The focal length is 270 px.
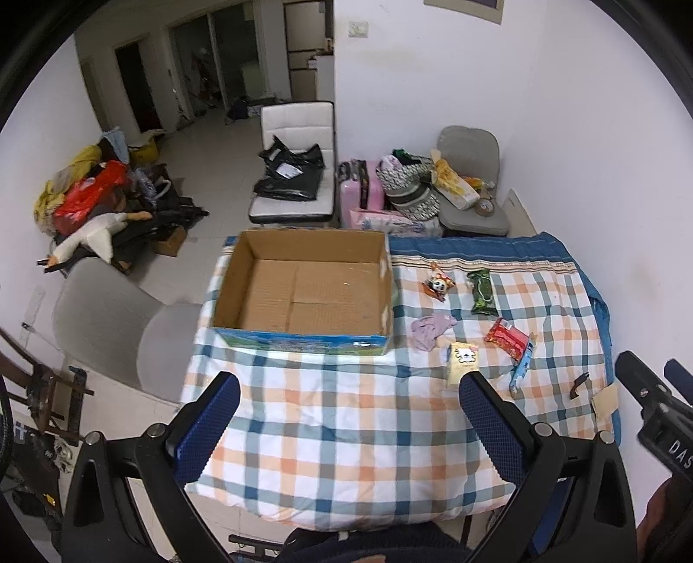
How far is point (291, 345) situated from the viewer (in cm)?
50.1

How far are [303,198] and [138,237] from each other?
3.920ft

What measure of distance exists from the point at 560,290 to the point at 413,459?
0.63 meters

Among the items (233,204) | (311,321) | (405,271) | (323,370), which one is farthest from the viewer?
(233,204)

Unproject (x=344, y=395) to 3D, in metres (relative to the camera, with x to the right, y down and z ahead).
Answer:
(-0.009, 0.194, 0.488)

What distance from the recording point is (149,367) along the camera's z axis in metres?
0.80

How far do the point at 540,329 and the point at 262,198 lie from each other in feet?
4.40

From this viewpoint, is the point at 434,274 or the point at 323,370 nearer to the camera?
the point at 323,370

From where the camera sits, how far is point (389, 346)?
549mm

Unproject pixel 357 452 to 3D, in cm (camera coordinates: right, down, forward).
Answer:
(1.5, 28.8, 42.5)

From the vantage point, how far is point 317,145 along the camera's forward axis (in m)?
1.29

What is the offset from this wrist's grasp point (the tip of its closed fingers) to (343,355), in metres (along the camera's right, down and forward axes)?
(-0.012, 0.088, 0.397)

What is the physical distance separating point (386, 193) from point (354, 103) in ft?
1.76

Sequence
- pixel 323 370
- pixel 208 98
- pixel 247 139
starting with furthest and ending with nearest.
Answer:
pixel 208 98, pixel 247 139, pixel 323 370

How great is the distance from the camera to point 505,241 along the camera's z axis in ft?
2.38

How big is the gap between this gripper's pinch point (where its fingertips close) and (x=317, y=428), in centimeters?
38.8

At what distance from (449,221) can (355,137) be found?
27.75 inches

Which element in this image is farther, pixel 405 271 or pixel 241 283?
pixel 405 271

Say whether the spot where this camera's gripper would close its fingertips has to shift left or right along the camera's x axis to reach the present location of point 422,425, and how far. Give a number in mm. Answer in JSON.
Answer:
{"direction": "right", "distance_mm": 145}

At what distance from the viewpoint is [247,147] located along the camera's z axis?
250.6cm

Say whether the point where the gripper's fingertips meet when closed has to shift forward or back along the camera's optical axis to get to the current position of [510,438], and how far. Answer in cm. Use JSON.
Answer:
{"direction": "back", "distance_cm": 6.3}

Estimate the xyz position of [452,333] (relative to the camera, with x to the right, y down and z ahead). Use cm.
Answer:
(23.6, 8.8, 57.0)

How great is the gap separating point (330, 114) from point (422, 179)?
23.70 inches

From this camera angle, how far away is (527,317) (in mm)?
577

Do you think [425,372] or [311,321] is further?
[311,321]

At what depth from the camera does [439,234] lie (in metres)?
1.35

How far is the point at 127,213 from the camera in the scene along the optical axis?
1.23m
